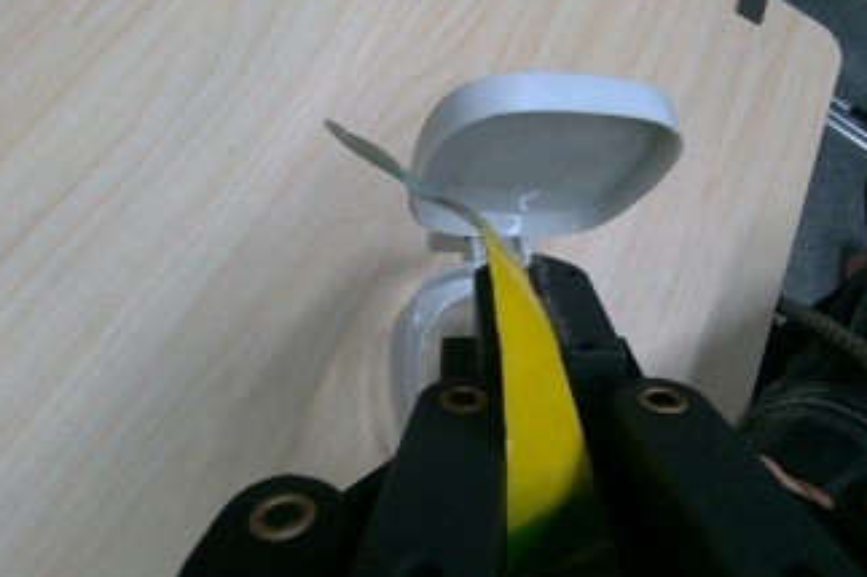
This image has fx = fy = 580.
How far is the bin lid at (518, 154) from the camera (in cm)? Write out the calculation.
Physical size ≈ 7.3 cm
Opposite edges: (414, 154), (677, 154)
Size in the image = 677 - 414 = 263 px
Depth = focal length * physical size / size in the image = 580 * 7.3 / 263 = 16.1 cm
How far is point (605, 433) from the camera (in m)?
0.077
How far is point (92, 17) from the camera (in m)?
0.301
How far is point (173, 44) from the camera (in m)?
0.308
